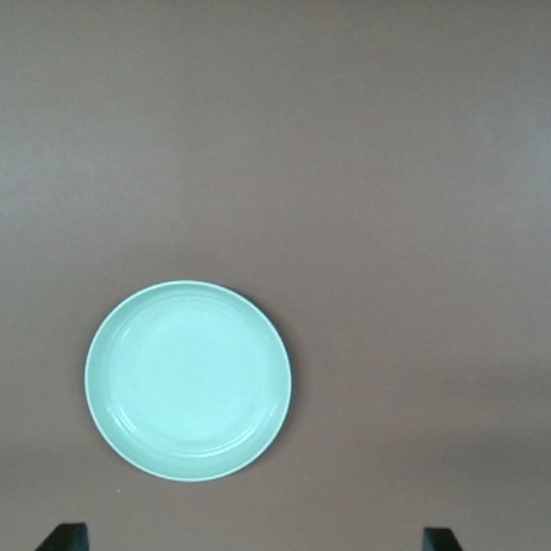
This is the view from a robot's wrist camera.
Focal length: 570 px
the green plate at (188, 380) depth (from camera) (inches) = 22.3
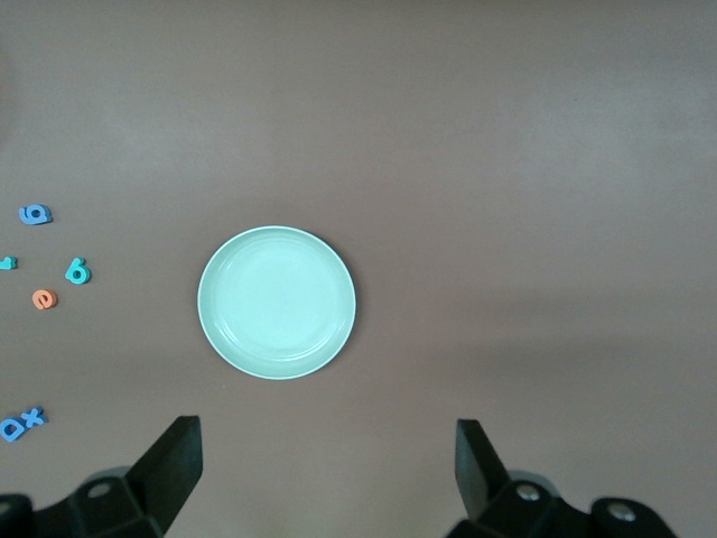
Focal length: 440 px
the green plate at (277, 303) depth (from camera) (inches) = 22.3
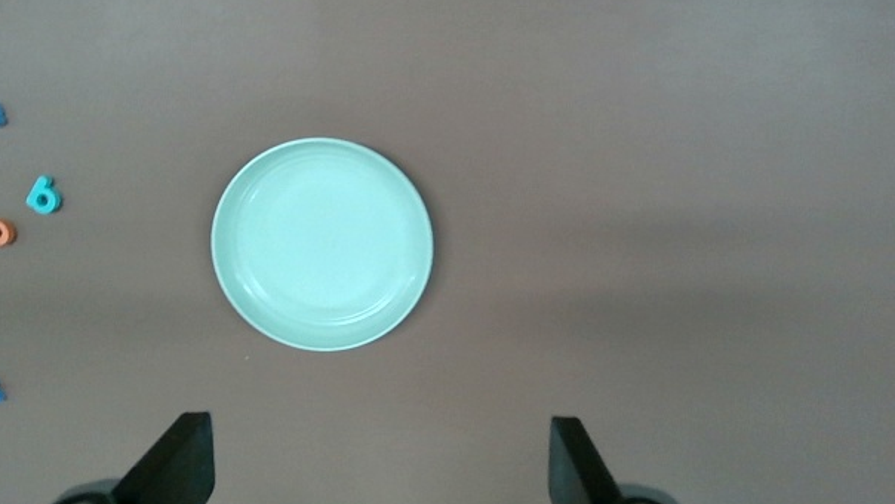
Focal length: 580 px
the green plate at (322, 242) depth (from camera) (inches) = 21.1
